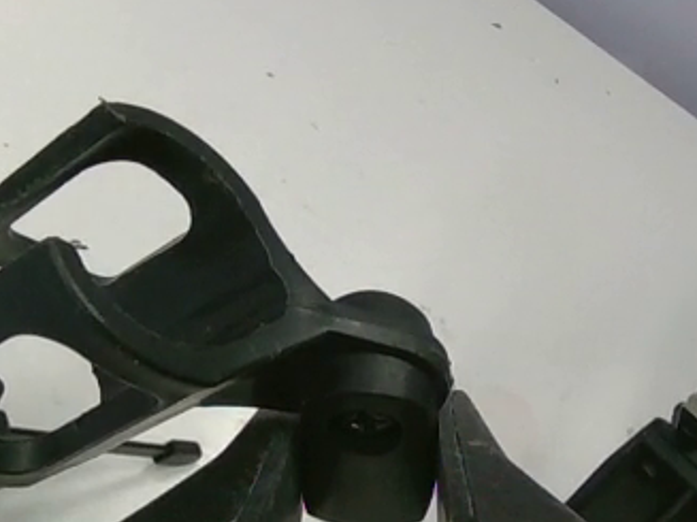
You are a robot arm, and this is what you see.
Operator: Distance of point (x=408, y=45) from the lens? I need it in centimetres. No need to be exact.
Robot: 64
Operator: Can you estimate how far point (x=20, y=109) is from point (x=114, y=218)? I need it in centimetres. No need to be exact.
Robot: 9
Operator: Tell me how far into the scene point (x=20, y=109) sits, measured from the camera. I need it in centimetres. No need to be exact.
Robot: 50
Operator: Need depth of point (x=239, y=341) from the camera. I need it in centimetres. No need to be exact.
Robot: 11
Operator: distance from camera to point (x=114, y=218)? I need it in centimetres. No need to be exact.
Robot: 48
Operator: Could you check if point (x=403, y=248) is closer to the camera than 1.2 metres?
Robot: Yes
